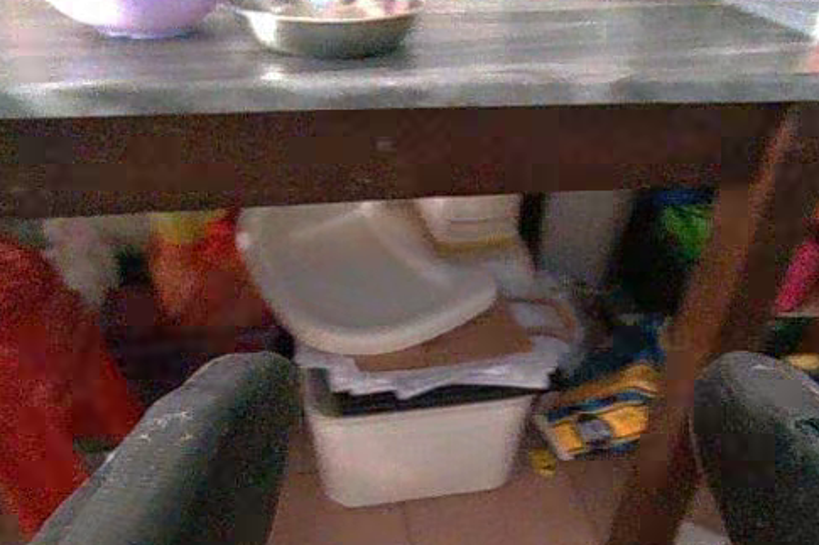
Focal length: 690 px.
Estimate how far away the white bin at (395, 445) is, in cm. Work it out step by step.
Actual size ≈ 32.0 cm
Opposite edges: (311, 436), (514, 459)
Apparent size = √((514 − 311)² + (459 − 436)²) = 204 px
Depth = focal length × actual size / apparent size = 690 × 32.0 / 204 = 108.2 cm
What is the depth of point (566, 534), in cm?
105.8
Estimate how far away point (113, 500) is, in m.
0.063
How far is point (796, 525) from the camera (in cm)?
7.4
